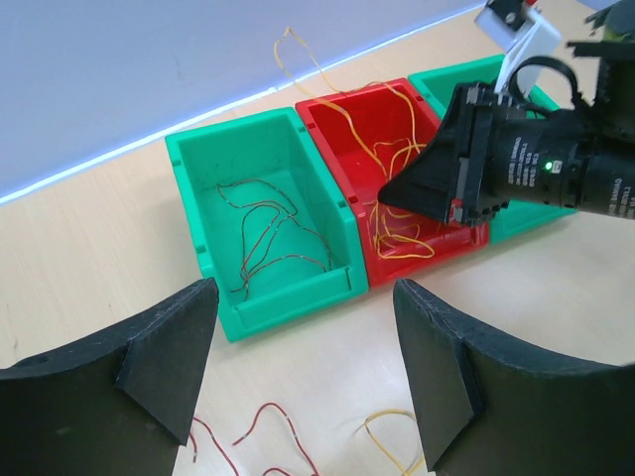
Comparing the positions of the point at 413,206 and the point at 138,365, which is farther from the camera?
the point at 413,206

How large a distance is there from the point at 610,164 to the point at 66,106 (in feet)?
1.467

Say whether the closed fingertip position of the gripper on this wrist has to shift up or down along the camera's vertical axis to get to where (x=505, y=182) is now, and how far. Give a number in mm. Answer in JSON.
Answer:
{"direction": "up", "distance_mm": 57}

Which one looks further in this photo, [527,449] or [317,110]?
[317,110]

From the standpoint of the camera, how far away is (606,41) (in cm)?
17.5

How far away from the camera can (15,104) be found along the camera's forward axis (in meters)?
0.346

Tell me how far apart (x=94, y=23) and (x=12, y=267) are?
0.764 feet

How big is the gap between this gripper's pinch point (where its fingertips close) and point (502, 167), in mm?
178

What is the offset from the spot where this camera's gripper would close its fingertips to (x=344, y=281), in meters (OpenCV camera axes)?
(0.025, 0.013, 0.155)

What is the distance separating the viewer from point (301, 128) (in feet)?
1.133

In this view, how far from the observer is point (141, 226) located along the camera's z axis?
1.253ft

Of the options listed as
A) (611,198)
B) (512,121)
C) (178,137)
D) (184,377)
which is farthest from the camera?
(178,137)

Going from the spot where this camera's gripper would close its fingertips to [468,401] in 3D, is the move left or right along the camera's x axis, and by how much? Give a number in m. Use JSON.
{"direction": "right", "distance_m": 0.036}

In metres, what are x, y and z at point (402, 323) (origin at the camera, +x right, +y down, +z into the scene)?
(0.029, 0.029, 0.139)

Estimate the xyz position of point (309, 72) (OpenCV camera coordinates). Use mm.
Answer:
(-15, -227, 513)

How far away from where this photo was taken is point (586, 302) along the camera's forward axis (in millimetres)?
352

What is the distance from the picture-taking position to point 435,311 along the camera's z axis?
10.5cm

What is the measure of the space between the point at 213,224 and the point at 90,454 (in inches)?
12.63

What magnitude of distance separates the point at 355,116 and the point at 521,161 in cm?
17.6

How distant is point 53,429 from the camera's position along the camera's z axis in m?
0.060

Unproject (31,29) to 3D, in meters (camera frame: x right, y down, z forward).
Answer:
(-0.235, -0.175, 0.314)

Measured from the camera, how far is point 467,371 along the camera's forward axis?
0.078m

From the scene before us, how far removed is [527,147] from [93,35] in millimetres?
369

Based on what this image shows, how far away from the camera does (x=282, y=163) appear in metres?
0.390

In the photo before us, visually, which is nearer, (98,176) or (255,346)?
(255,346)

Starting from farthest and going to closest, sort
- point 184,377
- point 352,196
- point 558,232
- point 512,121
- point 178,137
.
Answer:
1. point 558,232
2. point 178,137
3. point 352,196
4. point 512,121
5. point 184,377

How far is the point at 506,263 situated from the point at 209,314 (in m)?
0.317
